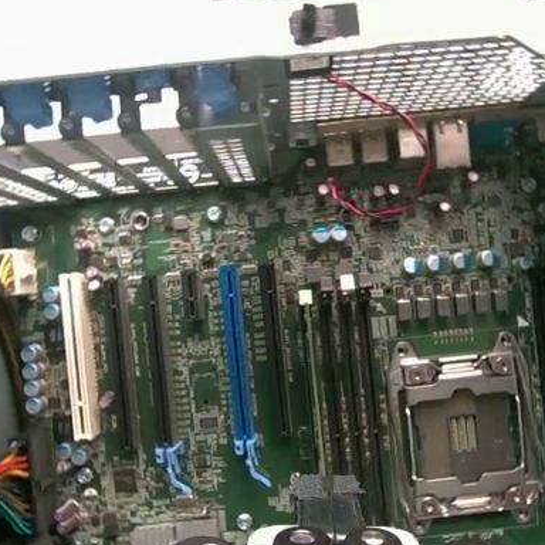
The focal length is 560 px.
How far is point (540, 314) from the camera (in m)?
0.302
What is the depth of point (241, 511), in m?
0.301
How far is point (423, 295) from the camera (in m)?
0.303
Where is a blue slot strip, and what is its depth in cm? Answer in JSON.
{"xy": [229, 277], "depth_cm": 29.6}
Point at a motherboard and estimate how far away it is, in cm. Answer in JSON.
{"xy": [234, 342], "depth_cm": 29.5}
